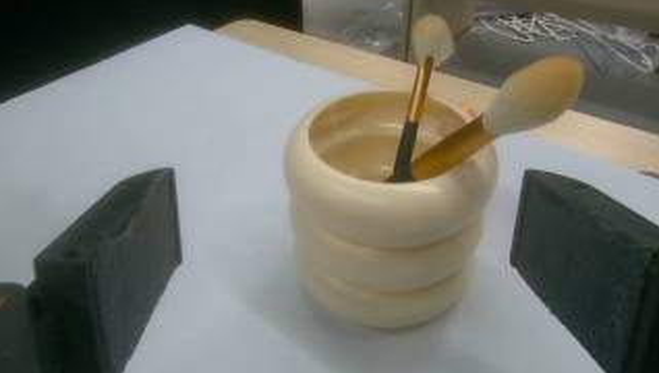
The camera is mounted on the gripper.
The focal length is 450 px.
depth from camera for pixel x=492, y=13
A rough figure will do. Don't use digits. two hundred thirty centimetres
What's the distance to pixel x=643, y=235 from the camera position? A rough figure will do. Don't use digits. seven centimetres
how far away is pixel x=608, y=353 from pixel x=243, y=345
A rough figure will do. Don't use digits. twenty centimetres
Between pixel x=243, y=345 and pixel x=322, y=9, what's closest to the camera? pixel x=243, y=345
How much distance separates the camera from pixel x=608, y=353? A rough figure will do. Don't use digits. eight centimetres
